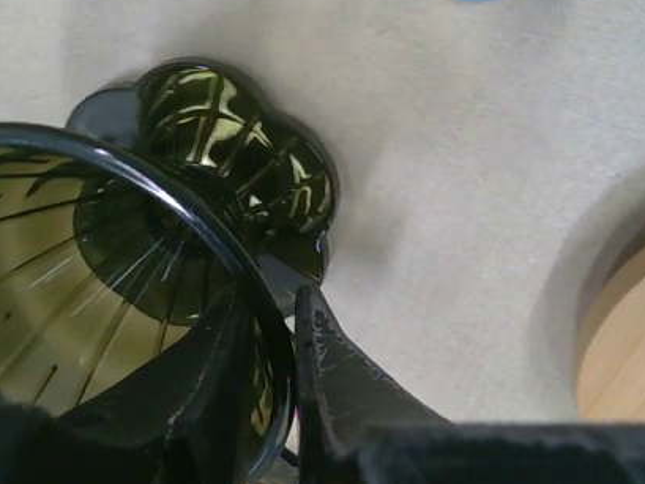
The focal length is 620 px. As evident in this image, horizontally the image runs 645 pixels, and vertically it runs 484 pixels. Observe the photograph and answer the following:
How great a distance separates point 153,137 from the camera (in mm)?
181

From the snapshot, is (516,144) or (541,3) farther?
(516,144)

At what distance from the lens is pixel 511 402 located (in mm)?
226

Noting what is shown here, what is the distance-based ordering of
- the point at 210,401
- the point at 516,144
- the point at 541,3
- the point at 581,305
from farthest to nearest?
1. the point at 581,305
2. the point at 516,144
3. the point at 541,3
4. the point at 210,401

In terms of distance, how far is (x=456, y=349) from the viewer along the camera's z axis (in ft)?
0.718

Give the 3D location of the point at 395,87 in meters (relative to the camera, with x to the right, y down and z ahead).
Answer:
(0.021, -0.045, 0.177)

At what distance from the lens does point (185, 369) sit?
9.2 centimetres

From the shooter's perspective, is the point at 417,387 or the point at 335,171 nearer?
the point at 335,171

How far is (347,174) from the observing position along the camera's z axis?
0.194 metres

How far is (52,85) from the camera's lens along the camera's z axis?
20.0 cm

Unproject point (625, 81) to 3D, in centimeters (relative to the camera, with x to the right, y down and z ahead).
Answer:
(8.2, -4.4, 16.4)

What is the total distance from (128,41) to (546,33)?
12.4 centimetres

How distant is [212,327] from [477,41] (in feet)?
0.358

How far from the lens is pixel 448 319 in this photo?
213 millimetres

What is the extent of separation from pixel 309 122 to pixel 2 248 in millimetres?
93

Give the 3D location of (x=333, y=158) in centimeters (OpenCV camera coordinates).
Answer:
(0.3, -2.6, 19.2)

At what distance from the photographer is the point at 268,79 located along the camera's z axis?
184 mm

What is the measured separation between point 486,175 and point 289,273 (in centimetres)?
6.6

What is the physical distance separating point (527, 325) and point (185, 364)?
14.6 cm

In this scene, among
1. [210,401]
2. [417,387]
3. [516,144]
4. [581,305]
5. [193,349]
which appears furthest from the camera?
[417,387]

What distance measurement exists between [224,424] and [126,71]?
0.455ft

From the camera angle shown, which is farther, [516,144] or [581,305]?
[581,305]

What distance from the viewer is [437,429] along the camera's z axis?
34 millimetres
